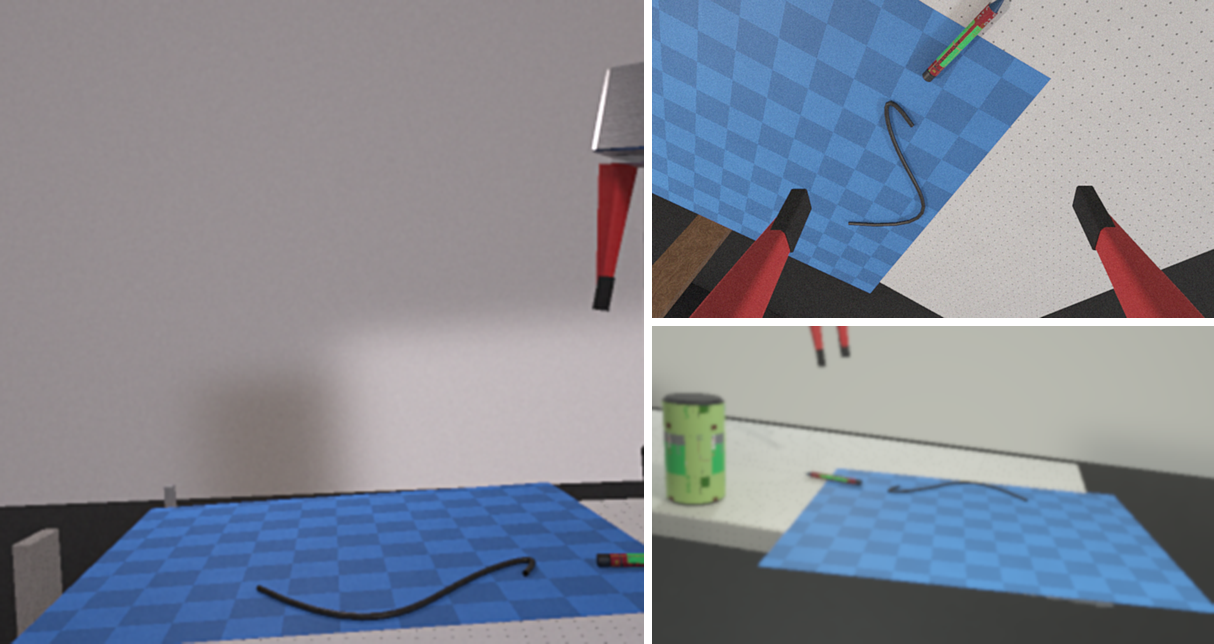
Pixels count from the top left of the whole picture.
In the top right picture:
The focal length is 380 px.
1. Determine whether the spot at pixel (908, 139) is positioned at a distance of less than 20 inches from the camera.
Yes
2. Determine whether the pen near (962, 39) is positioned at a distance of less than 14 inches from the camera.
Yes
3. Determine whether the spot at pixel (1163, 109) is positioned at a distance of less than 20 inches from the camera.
Yes
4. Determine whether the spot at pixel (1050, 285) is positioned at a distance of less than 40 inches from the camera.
Yes
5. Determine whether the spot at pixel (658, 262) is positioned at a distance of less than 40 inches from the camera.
No
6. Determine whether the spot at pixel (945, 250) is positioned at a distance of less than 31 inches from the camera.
Yes
